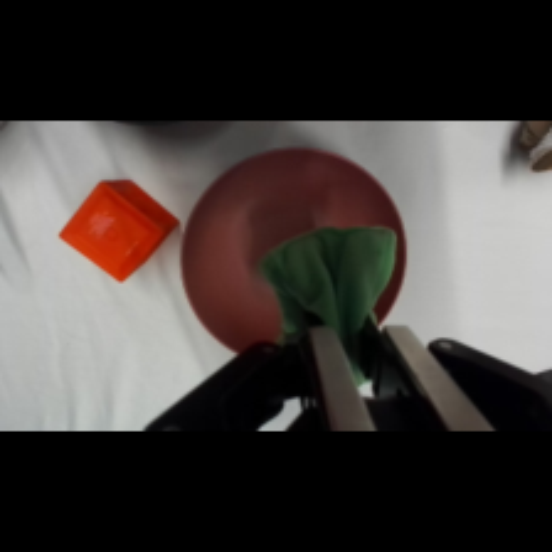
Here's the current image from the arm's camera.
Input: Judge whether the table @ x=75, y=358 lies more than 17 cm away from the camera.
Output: Yes.
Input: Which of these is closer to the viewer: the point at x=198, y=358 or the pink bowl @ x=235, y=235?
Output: The pink bowl @ x=235, y=235.
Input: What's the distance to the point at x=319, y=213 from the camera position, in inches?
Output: 10.7 in.
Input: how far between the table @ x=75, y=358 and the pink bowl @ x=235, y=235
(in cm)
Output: 21.3 cm.
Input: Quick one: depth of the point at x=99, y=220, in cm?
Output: 22.1 cm.
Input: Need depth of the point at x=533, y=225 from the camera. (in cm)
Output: 29.5 cm.
